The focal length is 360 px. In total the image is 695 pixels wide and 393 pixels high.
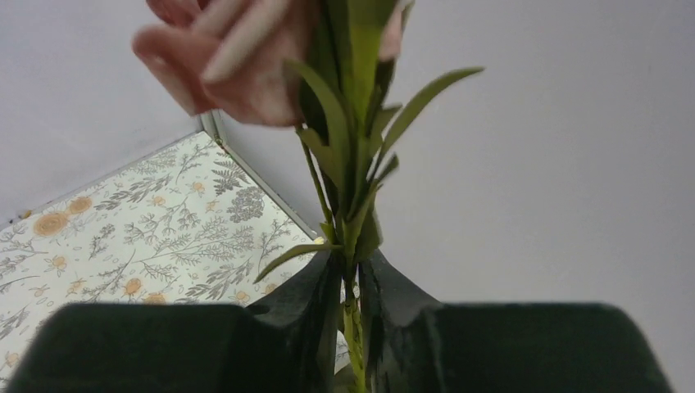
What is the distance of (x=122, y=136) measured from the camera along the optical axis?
1.728ft

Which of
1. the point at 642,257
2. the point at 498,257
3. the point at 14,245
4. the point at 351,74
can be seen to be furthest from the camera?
the point at 14,245

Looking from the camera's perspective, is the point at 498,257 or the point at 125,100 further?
the point at 125,100

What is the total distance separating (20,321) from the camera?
15.88 inches

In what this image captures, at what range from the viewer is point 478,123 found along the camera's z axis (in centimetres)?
23.4

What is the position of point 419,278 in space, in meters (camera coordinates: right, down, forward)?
(0.076, 0.088, 0.397)

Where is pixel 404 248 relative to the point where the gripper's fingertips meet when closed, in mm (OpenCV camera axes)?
(59, 33, 234)

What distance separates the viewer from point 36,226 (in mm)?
476

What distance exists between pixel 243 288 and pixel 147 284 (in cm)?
12.0

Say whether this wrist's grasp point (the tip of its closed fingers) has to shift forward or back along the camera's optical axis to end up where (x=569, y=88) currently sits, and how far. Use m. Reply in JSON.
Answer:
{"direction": "forward", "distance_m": 0.033}

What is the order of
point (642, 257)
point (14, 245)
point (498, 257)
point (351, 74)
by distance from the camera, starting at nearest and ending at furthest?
point (351, 74)
point (642, 257)
point (498, 257)
point (14, 245)

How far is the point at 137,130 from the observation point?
53.9 cm

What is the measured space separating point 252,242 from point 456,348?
0.480 m

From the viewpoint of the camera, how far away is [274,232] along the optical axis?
49.9 cm

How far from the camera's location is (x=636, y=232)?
0.197 metres

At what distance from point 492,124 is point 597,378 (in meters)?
0.218

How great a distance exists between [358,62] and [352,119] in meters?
0.015

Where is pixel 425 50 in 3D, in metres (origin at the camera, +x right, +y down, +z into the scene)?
(0.049, -0.099, 0.233)

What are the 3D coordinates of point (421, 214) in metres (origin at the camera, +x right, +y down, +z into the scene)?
(0.066, 0.013, 0.330)

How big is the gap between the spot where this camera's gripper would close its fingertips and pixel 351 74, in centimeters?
7.5

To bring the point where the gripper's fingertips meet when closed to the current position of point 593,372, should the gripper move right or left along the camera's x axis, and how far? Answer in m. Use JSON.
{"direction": "right", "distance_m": 0.022}

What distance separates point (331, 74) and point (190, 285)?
42.4cm

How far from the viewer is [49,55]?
0.405 meters

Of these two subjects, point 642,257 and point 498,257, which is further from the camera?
point 498,257

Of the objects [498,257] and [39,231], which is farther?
[39,231]

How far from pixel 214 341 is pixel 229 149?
599mm

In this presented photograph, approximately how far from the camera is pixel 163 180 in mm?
536
